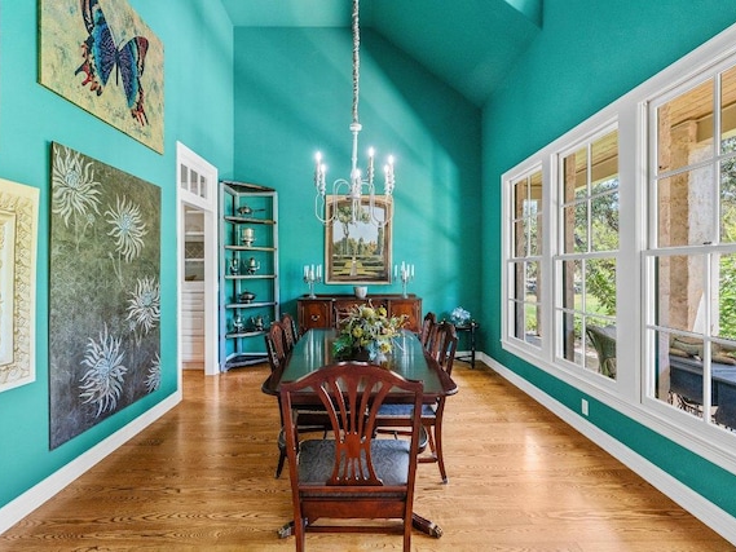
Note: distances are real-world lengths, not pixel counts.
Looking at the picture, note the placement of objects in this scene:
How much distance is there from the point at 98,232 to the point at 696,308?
3.70 meters

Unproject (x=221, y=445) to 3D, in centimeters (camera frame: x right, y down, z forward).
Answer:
(-107, 124, 287)

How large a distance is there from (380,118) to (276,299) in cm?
294

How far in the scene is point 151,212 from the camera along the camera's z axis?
3.26 metres

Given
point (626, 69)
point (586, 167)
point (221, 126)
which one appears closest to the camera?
point (626, 69)

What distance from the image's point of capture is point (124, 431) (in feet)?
9.48

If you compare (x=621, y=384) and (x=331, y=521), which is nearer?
(x=331, y=521)

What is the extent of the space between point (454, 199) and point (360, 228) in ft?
4.63

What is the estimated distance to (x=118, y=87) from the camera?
283 cm

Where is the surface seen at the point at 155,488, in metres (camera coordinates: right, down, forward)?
(-1.26, 1.25, 2.31)

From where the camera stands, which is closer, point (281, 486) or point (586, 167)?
point (281, 486)

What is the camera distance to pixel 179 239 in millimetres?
3818

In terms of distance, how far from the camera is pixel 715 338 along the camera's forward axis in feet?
6.68

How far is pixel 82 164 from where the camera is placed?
8.05ft

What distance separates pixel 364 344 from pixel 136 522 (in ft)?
4.89

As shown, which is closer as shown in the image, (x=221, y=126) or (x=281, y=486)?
(x=281, y=486)

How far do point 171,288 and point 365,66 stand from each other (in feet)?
13.2

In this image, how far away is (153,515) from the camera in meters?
2.06

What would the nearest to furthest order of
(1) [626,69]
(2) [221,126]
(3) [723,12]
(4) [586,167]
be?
(3) [723,12]
(1) [626,69]
(4) [586,167]
(2) [221,126]

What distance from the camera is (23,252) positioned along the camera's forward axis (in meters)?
1.98

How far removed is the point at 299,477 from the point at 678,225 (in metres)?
2.63

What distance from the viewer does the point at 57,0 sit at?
2244 millimetres

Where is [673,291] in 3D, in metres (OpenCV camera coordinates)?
(1.89, 0.10, 2.49)
